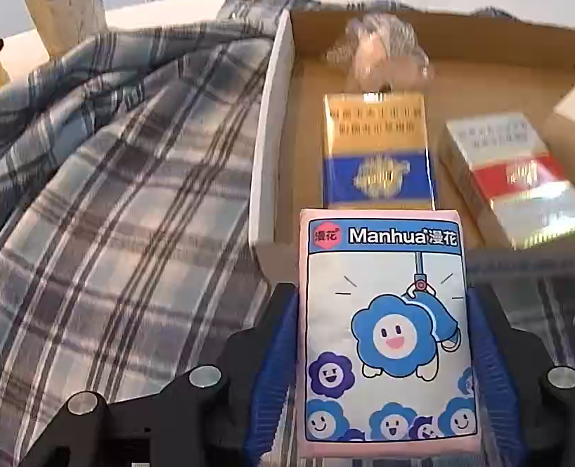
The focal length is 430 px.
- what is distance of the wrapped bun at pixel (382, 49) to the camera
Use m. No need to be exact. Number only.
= 0.22
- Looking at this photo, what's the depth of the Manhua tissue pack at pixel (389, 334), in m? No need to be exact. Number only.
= 0.11
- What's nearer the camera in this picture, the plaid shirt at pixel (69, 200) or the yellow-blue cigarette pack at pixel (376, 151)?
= yellow-blue cigarette pack
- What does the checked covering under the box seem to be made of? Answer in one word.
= Fabric
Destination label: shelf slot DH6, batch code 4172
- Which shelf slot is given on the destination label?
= The label gives shelf slot DH6.
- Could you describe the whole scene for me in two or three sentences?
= A gripper with blue fingers holds a packet decorated with smiling cartoon flowers at the edge of an open box. Inside the box are a gold and blue pack, a white and red pack, and something pinkish in clear plastic. The box rests on a rumpled plaid cloth.
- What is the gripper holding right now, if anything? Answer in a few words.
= A Manhua packet with cartoon flowers
